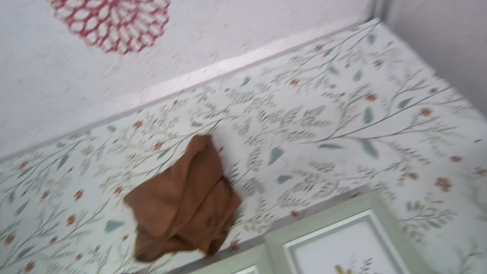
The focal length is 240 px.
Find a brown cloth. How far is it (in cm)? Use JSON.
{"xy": [186, 203], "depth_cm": 30.4}
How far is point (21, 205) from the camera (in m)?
0.416
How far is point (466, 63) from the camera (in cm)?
36.2
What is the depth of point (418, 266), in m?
0.240
